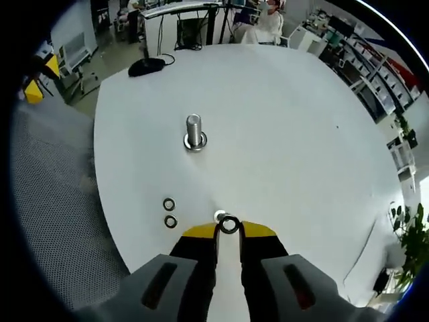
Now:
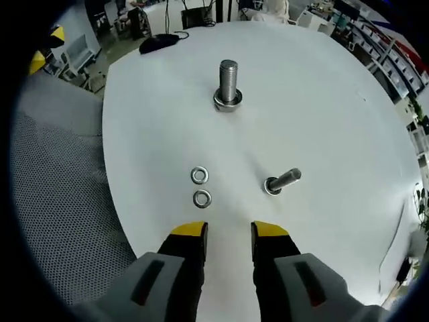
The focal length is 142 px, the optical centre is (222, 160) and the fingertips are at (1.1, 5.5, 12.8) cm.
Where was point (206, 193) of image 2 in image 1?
[174, 217]
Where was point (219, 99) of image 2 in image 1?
[188, 143]
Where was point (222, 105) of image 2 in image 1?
[190, 148]
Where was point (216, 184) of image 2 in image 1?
[181, 211]
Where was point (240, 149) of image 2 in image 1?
[202, 185]
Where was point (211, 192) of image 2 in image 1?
[177, 217]
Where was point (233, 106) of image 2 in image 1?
[199, 149]
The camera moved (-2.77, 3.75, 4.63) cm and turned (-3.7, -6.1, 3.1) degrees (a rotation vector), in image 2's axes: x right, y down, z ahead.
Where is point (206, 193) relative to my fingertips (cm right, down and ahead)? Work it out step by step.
Same point in image 1: (174, 217)
Lens distortion: too large to triangulate
Depth by eye ~ 14.4 cm
Right of the camera = (x - centre x) * depth / focal length = (206 - 222) * 14.4 / 142 = -1.6 cm
Down from the camera = (y - centre y) * depth / focal length = (193 - 160) * 14.4 / 142 = 3.3 cm
From the fingertips = (right, down, depth) - fingertips = (-1.6, 3.3, 14.4) - (1.1, 5.5, 12.8) = (-2.7, -2.2, 1.6) cm
Would the fingertips close on that exact spot? no
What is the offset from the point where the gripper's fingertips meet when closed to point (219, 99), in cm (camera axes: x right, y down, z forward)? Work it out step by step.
Same point in image 1: (188, 143)
Lens distortion: too large to triangulate
Depth by eye ~ 16.5 cm
Right of the camera ~ -0.4 cm
Down from the camera ~ -7.6 cm
From the fingertips = (right, down, depth) - fingertips = (-0.4, -7.6, 16.5) - (1.1, 5.5, 12.8) = (-1.5, -13.1, 3.7) cm
Would the fingertips close on that exact spot? no
